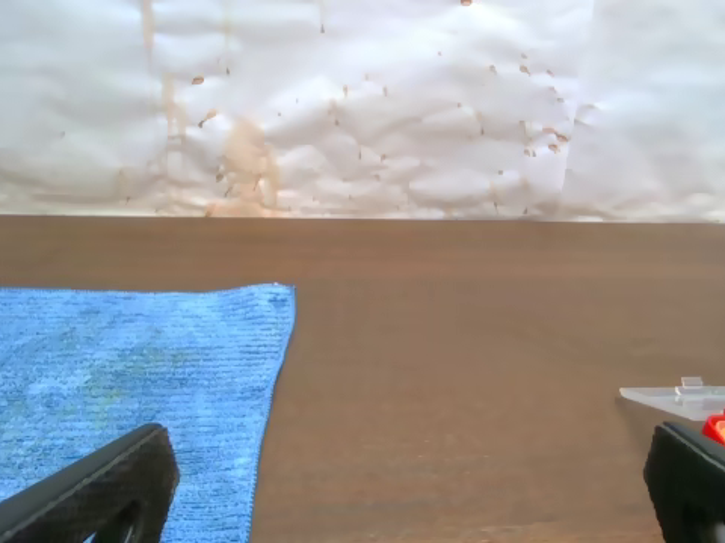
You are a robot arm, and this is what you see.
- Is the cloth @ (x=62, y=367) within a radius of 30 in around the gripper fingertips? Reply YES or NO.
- YES
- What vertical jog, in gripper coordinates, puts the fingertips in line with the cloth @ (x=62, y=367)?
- down 5.5 in
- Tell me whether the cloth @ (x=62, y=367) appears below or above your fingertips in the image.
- above
